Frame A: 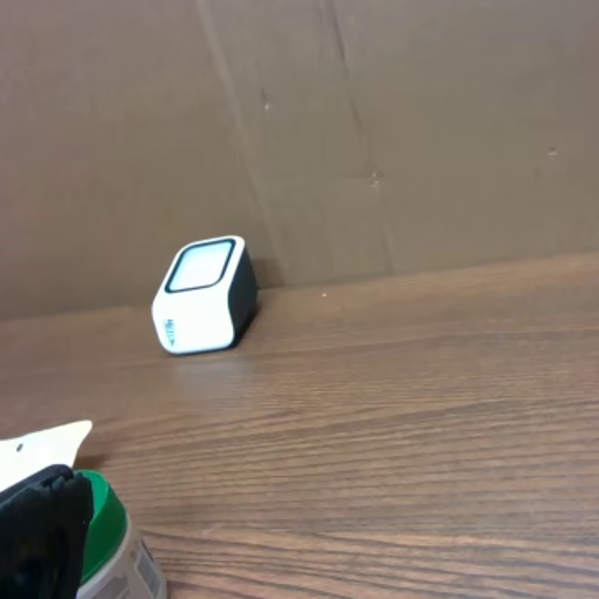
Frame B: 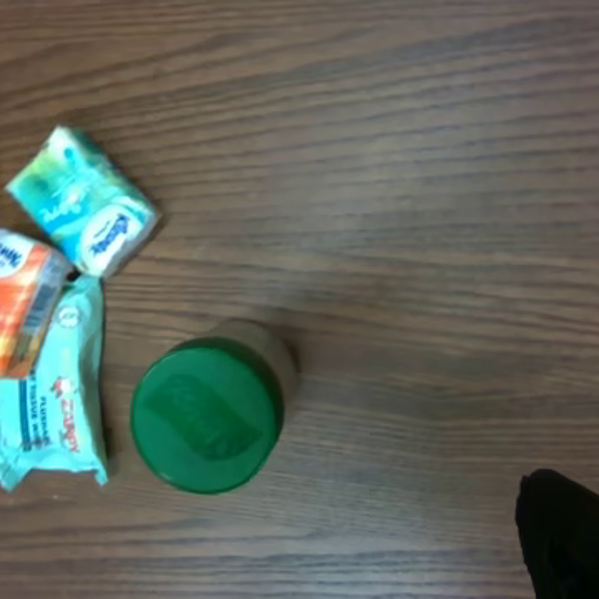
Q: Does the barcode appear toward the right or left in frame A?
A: Left
